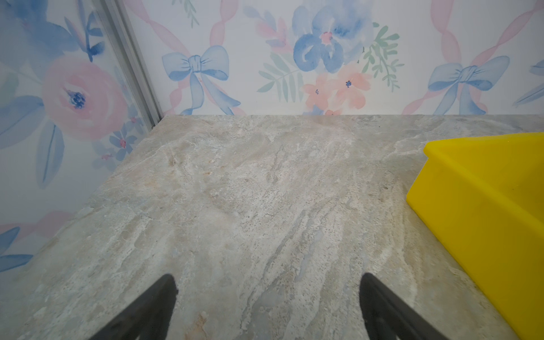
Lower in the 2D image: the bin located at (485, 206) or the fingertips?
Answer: the fingertips
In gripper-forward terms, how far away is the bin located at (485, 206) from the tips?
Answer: 6.6 centimeters
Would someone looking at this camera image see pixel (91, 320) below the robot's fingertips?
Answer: yes
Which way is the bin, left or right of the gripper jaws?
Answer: right
